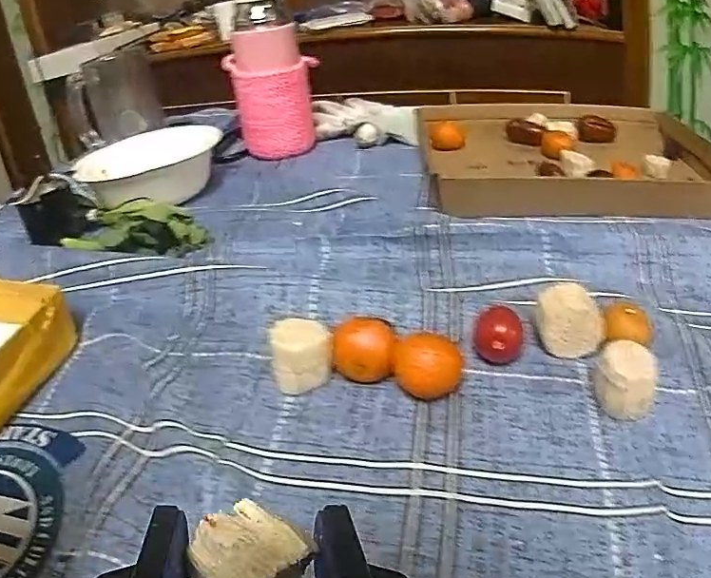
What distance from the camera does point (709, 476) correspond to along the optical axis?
227 mm

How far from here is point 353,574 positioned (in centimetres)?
8.9

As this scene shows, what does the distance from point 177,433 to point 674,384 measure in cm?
26.5

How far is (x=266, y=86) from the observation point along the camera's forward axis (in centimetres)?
56.9

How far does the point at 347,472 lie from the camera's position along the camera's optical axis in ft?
0.82

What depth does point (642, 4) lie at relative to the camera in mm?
804

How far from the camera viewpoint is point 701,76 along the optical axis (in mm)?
948

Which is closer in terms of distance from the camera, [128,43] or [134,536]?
[134,536]

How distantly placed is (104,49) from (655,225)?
106.3 cm

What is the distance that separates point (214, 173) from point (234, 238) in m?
0.17

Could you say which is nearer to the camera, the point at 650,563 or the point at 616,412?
the point at 650,563

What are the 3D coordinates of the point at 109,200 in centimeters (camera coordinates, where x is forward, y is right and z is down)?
(49.7, -22.0, -8.6)

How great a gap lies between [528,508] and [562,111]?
0.50 metres

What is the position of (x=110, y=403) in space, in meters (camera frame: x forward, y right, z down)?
(0.295, -0.133, 0.061)

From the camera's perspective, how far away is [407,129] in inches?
24.65

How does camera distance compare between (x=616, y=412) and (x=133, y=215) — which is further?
(x=133, y=215)

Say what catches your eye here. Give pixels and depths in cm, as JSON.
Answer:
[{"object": "red fruit", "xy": [498, 335], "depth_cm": 29.6}, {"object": "cardboard box", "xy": [591, 200], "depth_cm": 44.3}, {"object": "pale chunk", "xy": [249, 563], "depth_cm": 9.9}]

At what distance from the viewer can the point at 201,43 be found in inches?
40.18
